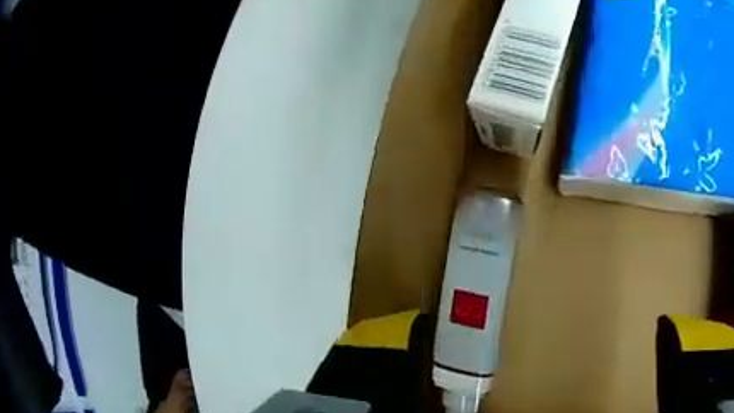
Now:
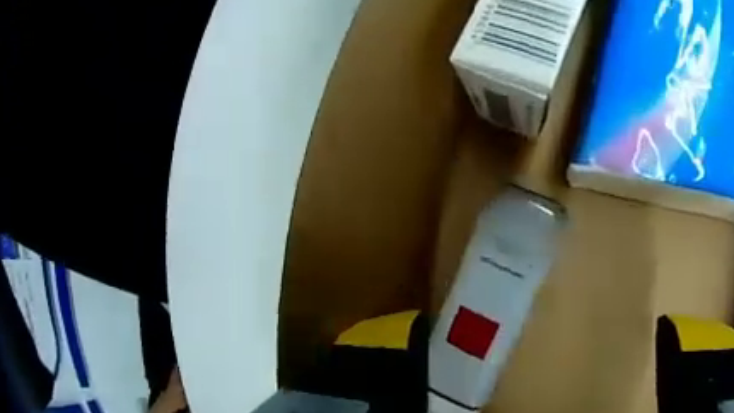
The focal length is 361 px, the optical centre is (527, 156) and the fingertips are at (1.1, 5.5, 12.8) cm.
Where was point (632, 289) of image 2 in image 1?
[611, 275]
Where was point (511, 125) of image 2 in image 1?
[511, 149]
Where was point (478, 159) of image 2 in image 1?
[484, 178]
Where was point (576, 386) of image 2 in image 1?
[566, 360]
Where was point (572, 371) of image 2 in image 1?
[562, 345]
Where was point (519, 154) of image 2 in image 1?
[518, 171]
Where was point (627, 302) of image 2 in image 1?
[607, 286]
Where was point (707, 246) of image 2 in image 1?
[676, 236]
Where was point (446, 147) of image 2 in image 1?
[459, 171]
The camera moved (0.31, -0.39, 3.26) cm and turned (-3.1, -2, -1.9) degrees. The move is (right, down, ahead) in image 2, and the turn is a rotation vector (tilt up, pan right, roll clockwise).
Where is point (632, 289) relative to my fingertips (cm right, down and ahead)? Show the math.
Same point in image 1: (611, 275)
Lens distortion: too large to triangulate
Estimated depth ≈ 13.9 cm
Right of the camera ≈ 4.4 cm
Down from the camera ≈ 5.5 cm
Offset = (right, down, depth) - fingertips = (4.4, 5.5, 13.9) - (1.1, 5.5, 12.8) = (3.3, 0.0, 1.1) cm
Is that point where the fingertips would close? maybe
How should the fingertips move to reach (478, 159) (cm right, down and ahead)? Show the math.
Same point in image 1: (484, 178)
Lens distortion: too large to triangulate
Estimated depth ≈ 15.3 cm
Right of the camera = (x - centre x) * depth / focal length = (478 - 527) * 15.3 / 361 = -2.1 cm
Down from the camera = (y - centre y) * depth / focal length = (159 - 156) * 15.3 / 361 = 0.1 cm
Offset = (right, down, depth) - fingertips = (-2.1, 0.1, 15.3) - (1.1, 5.5, 12.8) = (-3.2, -5.4, 2.5) cm
Is that point where the fingertips would close? no
